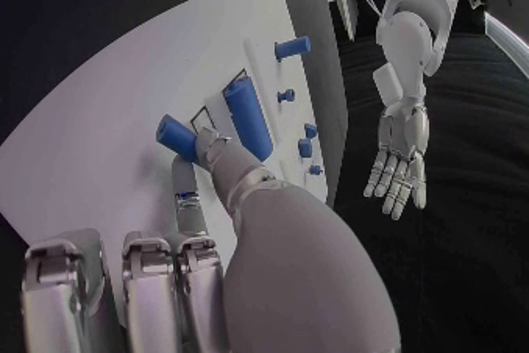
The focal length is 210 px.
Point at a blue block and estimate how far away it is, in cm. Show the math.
Location: (244, 113)
Opposite edges: (234, 123), (262, 113)
Size in pixels = √((262 - 234)² + (123 - 113)²) = 30 px
Real size ≈ 2.6 cm
Depth = focal length × real size / size in pixels = 210 × 2.6 / 30 = 18.2 cm
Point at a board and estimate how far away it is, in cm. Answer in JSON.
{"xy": [72, 164], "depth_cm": 9.8}
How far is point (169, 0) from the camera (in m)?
0.133
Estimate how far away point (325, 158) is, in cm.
45.0
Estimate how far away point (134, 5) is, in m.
0.113
